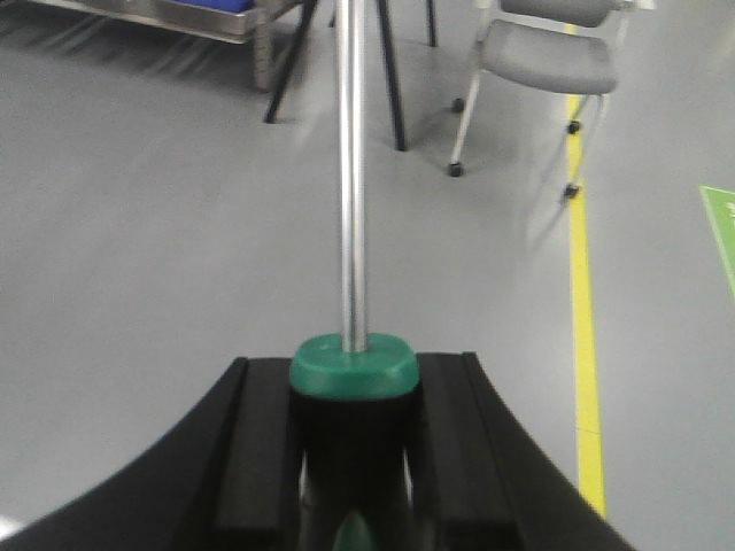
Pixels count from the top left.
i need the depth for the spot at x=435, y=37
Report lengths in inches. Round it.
111
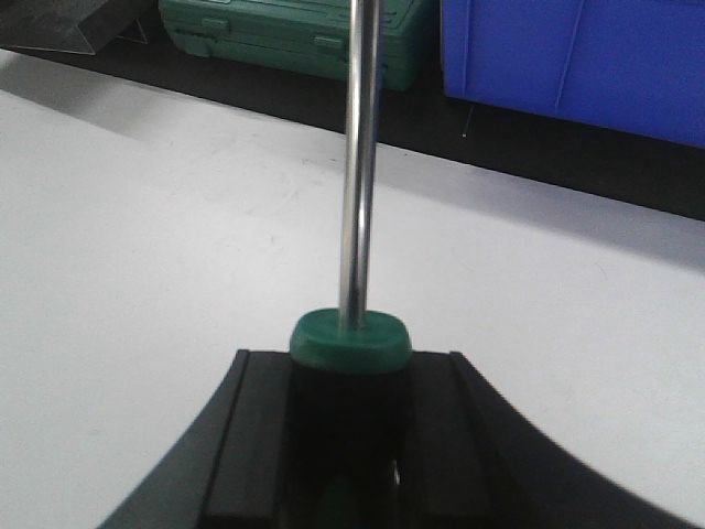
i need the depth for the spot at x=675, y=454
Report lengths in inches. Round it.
16
